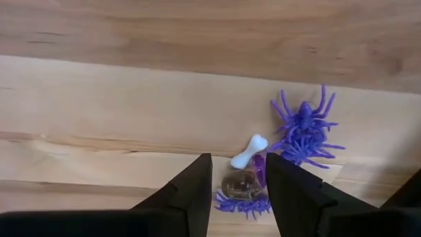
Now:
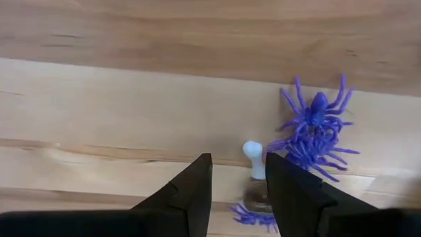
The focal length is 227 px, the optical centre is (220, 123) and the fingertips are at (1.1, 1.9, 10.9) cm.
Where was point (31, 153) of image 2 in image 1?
[18, 145]
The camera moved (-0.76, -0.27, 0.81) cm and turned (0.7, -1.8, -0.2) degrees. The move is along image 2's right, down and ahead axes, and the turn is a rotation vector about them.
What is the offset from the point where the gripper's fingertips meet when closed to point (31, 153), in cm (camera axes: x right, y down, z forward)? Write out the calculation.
Match in image 1: (18, 145)
Lens distortion: small
With the camera's turn undone = (18, 145) rotated by (-0.7, 1.8, 0.2) degrees = (30, 147)
Parallax in y = 147 - 153 = -6 px, too small to triangulate
Estimated depth ≈ 12.0 cm
Right of the camera = (x - centre x) · depth / focal length = (31 - 220) · 12.0 / 227 = -10.0 cm
Down from the camera = (y - centre y) · depth / focal length = (153 - 123) · 12.0 / 227 = 1.6 cm
From the fingertips = (right, down, depth) - fingertips = (-10.0, 1.6, 12.0) - (1.1, 1.9, 10.9) = (-11.1, -0.3, 1.1) cm
If I closed now, would that point be between the fingertips? no
